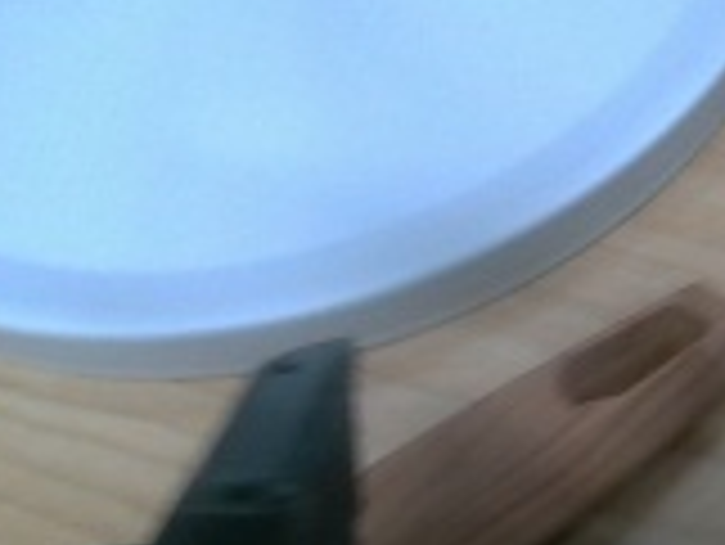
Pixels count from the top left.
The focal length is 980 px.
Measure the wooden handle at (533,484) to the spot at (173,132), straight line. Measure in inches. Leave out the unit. 3.4
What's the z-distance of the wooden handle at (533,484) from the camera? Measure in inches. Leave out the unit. 5.0
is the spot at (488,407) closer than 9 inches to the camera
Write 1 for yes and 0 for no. 1
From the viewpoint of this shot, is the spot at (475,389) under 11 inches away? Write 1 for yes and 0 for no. 1
